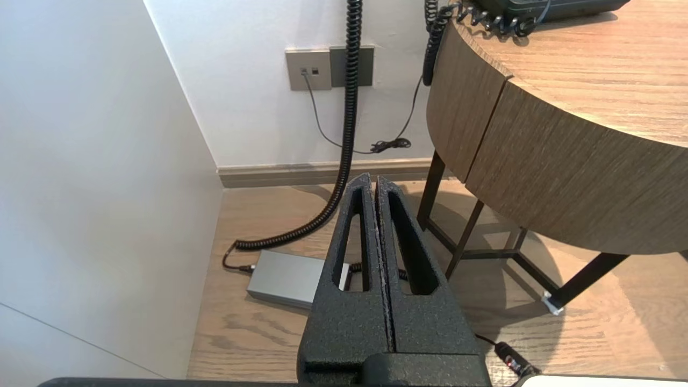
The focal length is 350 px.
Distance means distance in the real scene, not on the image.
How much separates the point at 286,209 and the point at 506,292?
21.90 inches

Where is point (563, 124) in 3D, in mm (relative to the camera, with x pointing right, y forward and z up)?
(177, 280, 59)

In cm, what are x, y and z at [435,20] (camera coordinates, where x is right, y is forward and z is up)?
(9.9, 37.8, 19.3)

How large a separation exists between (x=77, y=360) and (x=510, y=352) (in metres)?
0.623

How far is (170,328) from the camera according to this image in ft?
2.038

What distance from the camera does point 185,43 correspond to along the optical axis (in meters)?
0.623

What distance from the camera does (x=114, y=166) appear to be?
0.477 metres

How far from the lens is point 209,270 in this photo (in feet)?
2.638

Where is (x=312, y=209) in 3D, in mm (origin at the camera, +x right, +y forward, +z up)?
(-83, 903, -29)

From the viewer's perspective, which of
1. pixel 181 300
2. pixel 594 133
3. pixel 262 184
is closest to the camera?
pixel 594 133

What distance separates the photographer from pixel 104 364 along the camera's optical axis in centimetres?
44.6

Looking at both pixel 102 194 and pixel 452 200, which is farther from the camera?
pixel 452 200

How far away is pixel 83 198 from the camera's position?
0.415m

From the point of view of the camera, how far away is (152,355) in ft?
1.843

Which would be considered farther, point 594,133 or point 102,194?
point 102,194

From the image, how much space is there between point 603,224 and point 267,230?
2.273 ft

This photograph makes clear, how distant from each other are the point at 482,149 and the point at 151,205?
508mm

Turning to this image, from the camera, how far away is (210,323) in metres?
0.733

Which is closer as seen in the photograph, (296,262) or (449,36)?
(449,36)

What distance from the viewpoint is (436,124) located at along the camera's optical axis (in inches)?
16.82

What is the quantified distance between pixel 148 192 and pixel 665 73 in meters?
0.660

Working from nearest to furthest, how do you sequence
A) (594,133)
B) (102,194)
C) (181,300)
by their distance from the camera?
(594,133), (102,194), (181,300)

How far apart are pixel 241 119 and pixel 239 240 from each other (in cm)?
28.5
